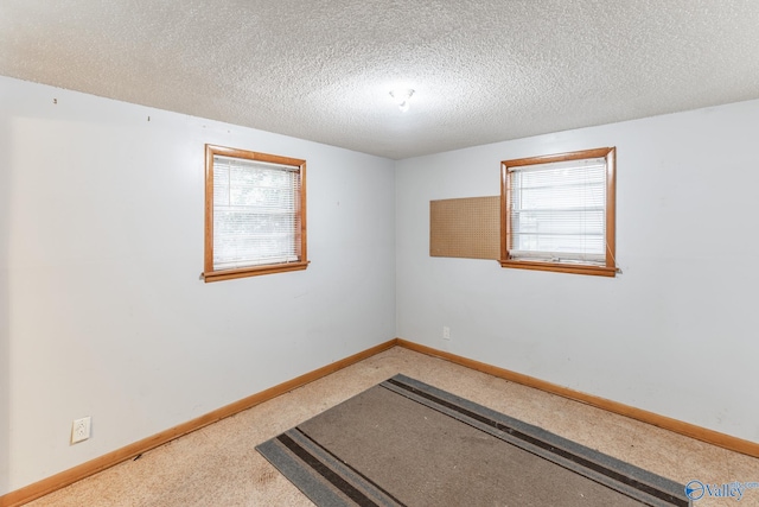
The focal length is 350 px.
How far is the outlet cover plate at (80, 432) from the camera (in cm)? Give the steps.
Edges: (80, 418), (80, 442)
Physical size ≈ 14.2 cm
Apparent size = 442 - 418 = 24 px
Distance from the camera = focal length * physical size / apparent size = 350 * 14.2 / 24 = 207.1 cm
